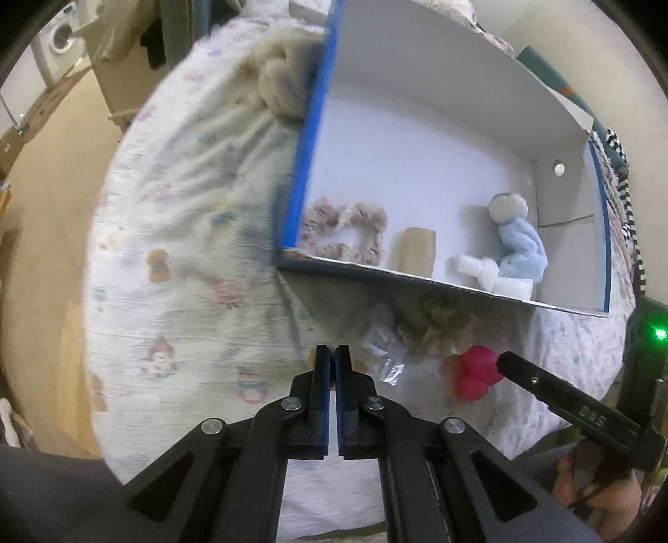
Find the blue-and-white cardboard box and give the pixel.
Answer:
[304, 138]

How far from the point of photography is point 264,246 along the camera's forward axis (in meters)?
0.187

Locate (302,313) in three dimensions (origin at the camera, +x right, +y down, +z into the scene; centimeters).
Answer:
(-2.1, 2.1, 18.7)

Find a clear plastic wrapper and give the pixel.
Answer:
(382,346)

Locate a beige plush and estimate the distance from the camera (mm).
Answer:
[284,79], 183 mm

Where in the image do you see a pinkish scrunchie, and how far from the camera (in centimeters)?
[344,232], 20.2 centimeters

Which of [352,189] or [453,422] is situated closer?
[453,422]

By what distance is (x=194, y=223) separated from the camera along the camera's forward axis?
17.9 centimetres

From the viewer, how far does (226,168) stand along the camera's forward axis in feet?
0.659

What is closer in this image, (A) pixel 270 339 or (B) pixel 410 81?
(A) pixel 270 339

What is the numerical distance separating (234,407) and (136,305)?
0.341 feet

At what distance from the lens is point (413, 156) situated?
0.739ft

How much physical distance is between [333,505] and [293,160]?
296 mm

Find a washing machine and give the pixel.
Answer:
(58, 35)

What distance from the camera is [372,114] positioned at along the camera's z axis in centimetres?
21.8

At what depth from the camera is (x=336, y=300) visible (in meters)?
0.195

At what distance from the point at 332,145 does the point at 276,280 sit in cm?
13.1

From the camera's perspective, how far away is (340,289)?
198 millimetres

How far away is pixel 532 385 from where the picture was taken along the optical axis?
12.8 cm

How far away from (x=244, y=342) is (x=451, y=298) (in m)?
0.181

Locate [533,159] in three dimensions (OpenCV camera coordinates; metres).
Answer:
(0.303, -0.186, 0.261)

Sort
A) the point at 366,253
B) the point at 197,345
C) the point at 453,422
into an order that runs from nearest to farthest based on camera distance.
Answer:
the point at 453,422
the point at 197,345
the point at 366,253
